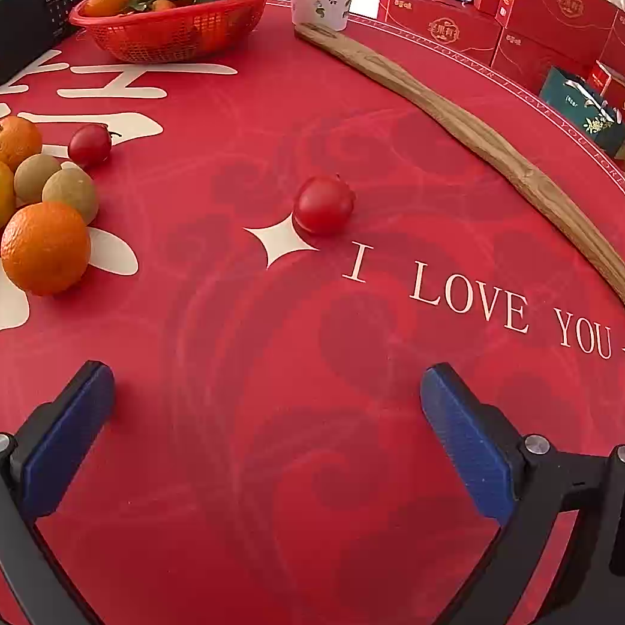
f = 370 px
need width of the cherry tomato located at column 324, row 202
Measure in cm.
2.1
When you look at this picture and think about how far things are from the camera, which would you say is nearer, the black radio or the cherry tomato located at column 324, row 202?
cherry tomato
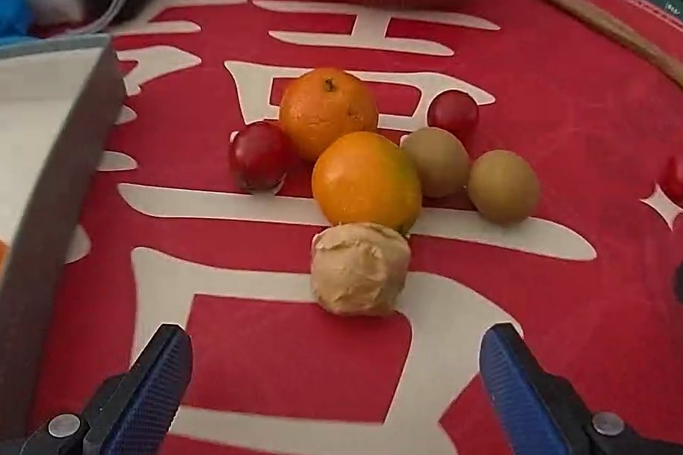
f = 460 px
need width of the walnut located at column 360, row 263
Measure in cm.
2.7
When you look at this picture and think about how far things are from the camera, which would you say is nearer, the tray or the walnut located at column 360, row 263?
walnut
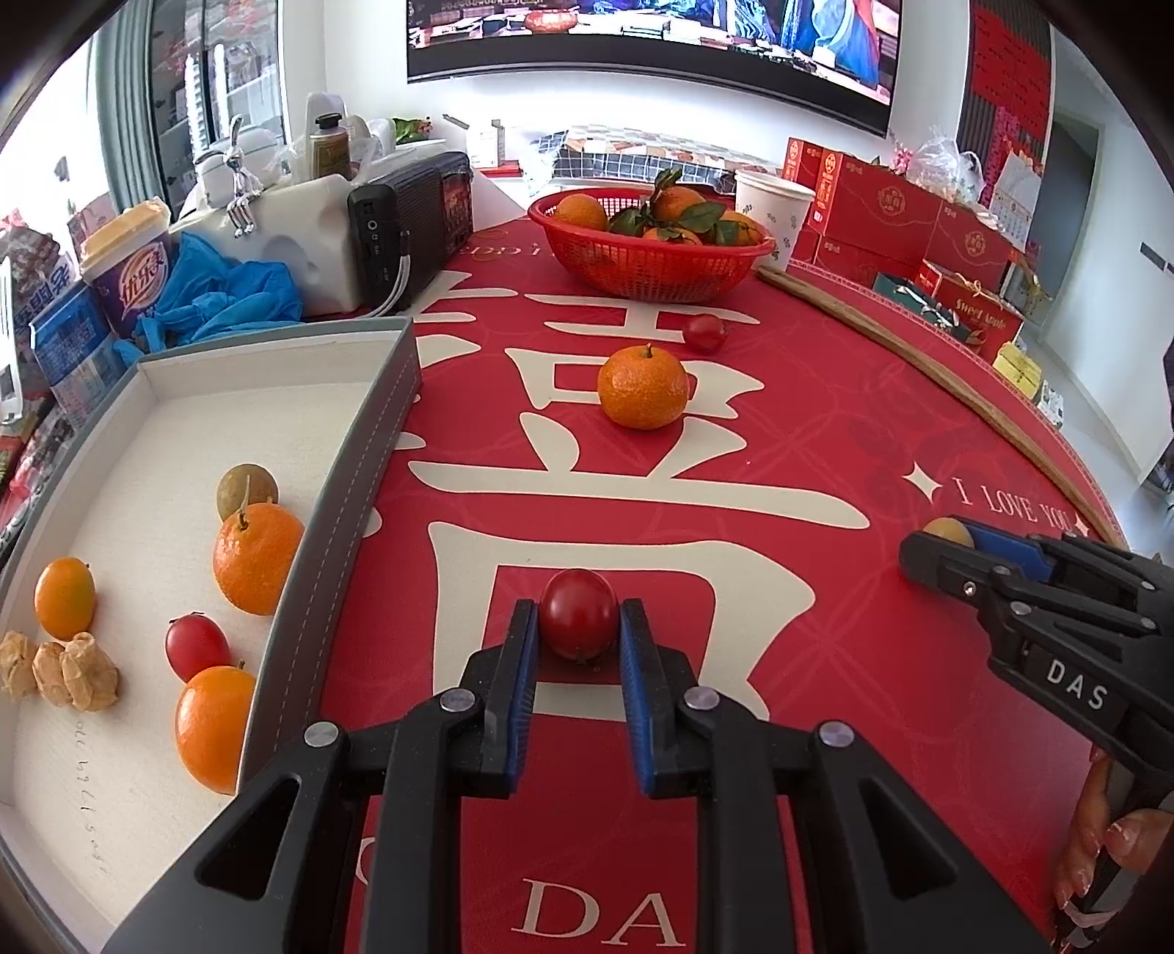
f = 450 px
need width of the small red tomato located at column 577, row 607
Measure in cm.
2.0
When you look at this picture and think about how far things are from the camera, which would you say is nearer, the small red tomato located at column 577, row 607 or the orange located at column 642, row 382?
small red tomato
